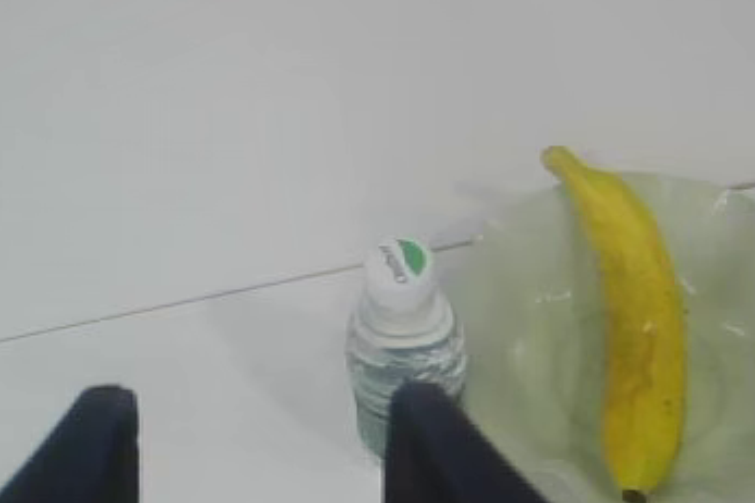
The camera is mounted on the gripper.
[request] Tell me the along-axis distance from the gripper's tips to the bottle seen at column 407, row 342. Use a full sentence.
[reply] Only counting the approach direction, the bottle seen at column 407, row 342 is forward of the fingertip plane by 0.344 meters.
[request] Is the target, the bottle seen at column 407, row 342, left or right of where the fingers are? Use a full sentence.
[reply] From the hand's current position, the bottle seen at column 407, row 342 is to the right.
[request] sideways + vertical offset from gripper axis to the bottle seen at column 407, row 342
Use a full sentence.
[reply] The in-plane displacement from the gripper axis to the bottle seen at column 407, row 342 amounts to 0.074 meters right and 0.179 meters down.
